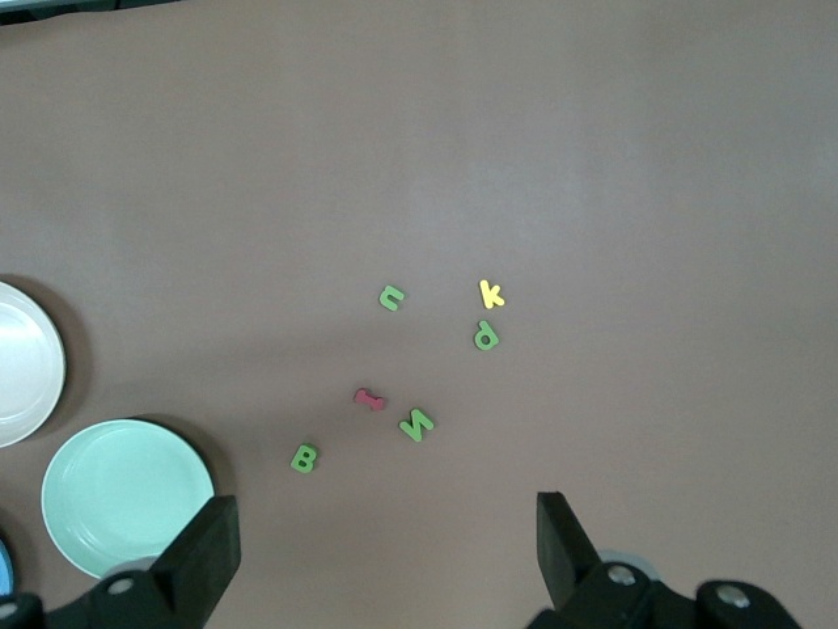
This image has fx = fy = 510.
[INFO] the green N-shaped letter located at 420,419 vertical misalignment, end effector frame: down 11 centimeters
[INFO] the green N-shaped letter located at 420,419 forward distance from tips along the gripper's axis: 42 centimeters
